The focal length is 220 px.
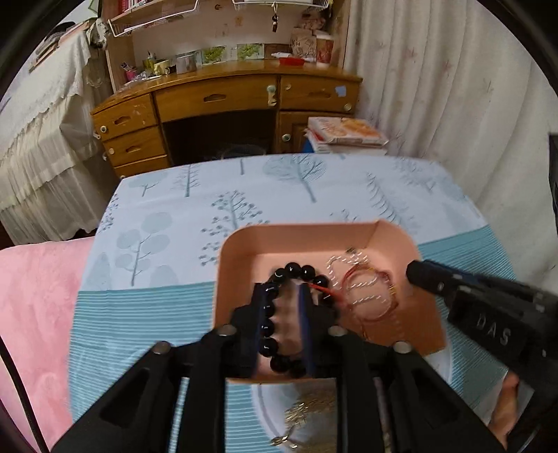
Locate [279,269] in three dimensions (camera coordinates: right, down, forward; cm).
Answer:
(0.2, 2.8, 17.7)

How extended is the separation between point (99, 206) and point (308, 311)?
123.3 centimetres

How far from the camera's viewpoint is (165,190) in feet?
0.931

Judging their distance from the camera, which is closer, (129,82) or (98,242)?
(98,242)

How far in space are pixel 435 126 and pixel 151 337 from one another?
0.774m

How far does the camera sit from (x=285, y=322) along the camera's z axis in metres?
0.169

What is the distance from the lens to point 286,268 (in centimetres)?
18.2

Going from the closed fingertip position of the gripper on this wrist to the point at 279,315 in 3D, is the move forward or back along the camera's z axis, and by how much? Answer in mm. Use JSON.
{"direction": "forward", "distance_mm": 41}

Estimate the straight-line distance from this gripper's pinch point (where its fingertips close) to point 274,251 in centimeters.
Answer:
8.8

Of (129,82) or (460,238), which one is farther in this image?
(129,82)

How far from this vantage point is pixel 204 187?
0.938 feet

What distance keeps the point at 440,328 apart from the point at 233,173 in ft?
1.043

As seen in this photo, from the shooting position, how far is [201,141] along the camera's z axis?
1.043 metres

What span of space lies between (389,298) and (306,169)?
0.715 ft

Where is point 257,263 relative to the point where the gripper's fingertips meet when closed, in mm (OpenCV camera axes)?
(-20, -7, 82)

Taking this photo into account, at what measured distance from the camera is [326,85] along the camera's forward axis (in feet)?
2.248

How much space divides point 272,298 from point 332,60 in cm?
112.7

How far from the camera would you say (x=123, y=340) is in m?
0.155

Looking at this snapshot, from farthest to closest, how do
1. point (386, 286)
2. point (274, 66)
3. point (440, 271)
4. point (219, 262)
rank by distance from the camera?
1. point (274, 66)
2. point (386, 286)
3. point (219, 262)
4. point (440, 271)

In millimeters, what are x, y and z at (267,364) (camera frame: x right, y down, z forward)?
(-8, 100, 147)

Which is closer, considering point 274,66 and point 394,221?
point 394,221

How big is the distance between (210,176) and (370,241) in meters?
0.238

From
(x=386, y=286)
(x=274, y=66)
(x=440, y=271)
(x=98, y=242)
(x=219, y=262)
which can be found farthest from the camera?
(x=274, y=66)

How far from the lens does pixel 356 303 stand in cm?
18.9

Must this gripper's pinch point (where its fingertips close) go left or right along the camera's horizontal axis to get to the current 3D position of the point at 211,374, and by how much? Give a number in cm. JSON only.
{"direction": "left", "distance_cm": 2.0}

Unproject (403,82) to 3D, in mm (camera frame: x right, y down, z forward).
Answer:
(445, -549, 513)

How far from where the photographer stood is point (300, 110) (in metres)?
0.778
